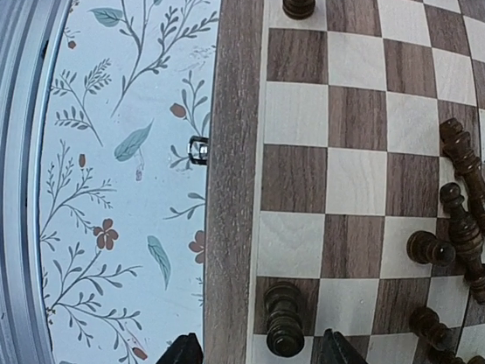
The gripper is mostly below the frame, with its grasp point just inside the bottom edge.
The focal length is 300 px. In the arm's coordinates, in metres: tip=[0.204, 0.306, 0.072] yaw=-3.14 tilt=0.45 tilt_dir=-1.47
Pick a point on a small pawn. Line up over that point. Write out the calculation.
Small pawn: at (425, 248)
Spot straight below the gripper: (261, 307)
Error right in the picture ≈ 0.074 m
Error up in the picture ≈ 0.026 m
Picture right, in the arm's axes = (cos(yaw), sin(yaw)) = (cos(-3.14), sin(-3.14)) = (-1.000, -0.002)
Picture up, in the arm's axes = (-sin(yaw), cos(yaw)) = (0.002, -1.000)
Move = error right · picture right + error up · picture up = 0.074 · (-1.000, -0.002) + 0.026 · (0.002, -1.000) = (-0.074, -0.026) m
Goal = tip + move = (0.204, 0.306) + (-0.074, -0.026) = (0.130, 0.280) m
Length of the move = √((-0.074)² + (-0.026)²) = 0.078 m
Lined up already (within 0.02 m)? 0.078 ≥ 0.02, so no
